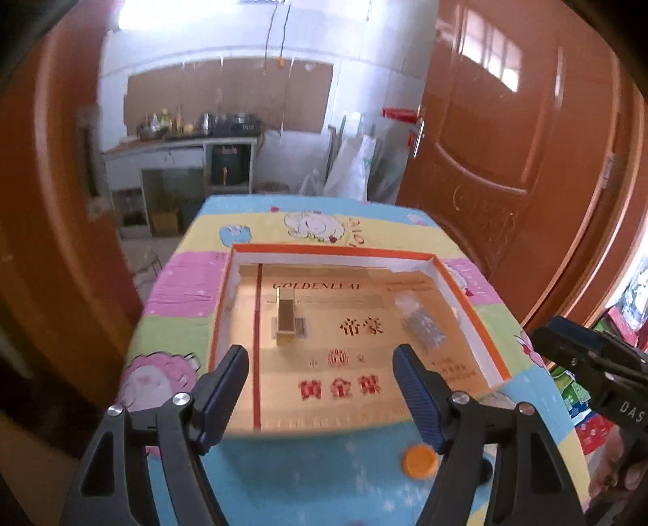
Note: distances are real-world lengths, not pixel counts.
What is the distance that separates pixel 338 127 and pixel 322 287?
2008 millimetres

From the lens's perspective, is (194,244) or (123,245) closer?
(194,244)

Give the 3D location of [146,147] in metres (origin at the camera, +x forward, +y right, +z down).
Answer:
(1.148, -1.149, -0.887)

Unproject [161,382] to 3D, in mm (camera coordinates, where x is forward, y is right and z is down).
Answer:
(176, -144, 90)

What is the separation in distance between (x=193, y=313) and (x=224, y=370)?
0.615 feet

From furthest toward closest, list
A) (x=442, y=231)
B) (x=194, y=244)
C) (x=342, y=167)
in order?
(x=342, y=167) > (x=442, y=231) > (x=194, y=244)

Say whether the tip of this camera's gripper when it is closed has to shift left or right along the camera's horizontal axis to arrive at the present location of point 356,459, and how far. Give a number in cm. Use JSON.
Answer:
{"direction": "right", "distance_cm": 2.8}

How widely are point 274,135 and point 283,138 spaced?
0.07 metres

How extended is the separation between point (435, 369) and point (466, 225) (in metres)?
0.67

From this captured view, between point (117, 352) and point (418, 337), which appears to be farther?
point (418, 337)

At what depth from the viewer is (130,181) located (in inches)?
50.56

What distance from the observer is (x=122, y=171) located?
1.21 m

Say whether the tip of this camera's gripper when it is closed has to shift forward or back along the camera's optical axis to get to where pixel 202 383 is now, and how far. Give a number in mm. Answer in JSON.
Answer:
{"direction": "back", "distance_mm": 50}

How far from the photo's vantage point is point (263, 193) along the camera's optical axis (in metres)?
1.79

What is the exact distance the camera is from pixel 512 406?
7.96 inches

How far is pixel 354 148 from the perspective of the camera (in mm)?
1377

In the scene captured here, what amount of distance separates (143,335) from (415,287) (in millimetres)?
345

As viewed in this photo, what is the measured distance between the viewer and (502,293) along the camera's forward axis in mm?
583

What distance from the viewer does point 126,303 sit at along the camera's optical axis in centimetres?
20.5

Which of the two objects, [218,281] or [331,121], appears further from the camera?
[331,121]

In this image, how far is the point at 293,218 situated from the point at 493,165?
24.81 inches

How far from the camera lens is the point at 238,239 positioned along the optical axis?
373 mm

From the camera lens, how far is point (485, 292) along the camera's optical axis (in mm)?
369

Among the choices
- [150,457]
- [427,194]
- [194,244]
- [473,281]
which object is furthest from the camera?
[427,194]

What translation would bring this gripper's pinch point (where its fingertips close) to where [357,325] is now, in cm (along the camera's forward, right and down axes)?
(13.7, 3.9, 1.2)

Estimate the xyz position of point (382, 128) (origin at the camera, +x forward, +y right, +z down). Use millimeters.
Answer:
(1793, 520, -1326)

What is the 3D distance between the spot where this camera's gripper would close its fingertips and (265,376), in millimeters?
104
